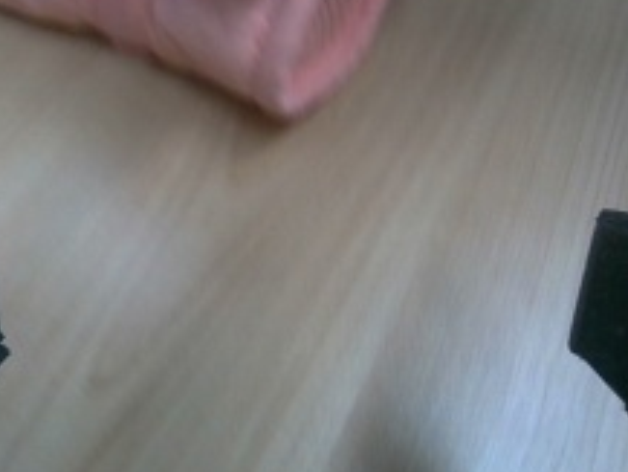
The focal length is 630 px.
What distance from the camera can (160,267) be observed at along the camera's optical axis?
0.139 meters

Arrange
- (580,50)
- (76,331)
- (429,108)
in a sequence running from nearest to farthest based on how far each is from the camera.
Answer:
(76,331), (429,108), (580,50)

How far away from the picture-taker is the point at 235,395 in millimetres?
127

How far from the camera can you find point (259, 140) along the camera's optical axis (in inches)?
6.43

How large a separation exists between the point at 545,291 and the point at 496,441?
3.9 cm

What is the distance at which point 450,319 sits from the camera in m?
0.143

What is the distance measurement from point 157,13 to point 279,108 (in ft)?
0.123

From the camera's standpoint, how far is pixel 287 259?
14.5cm

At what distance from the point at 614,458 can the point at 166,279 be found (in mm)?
97

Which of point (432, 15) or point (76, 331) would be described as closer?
point (76, 331)

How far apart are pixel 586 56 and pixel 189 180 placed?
0.127 m

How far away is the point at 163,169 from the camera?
0.506ft

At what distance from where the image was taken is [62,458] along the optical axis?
115mm

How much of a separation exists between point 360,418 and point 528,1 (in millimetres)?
150

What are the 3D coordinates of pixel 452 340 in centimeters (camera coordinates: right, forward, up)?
(2.9, 14.1, -2.2)

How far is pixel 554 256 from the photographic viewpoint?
0.157m

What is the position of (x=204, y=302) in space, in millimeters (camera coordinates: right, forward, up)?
(-24, 137, -15)

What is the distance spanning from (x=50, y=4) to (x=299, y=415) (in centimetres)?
12.6

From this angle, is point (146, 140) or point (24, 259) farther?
point (146, 140)

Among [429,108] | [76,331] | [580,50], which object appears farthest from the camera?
[580,50]

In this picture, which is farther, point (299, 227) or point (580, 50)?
point (580, 50)

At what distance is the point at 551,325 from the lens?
0.147 metres

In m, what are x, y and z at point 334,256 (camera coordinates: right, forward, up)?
(0.004, 0.148, -0.005)
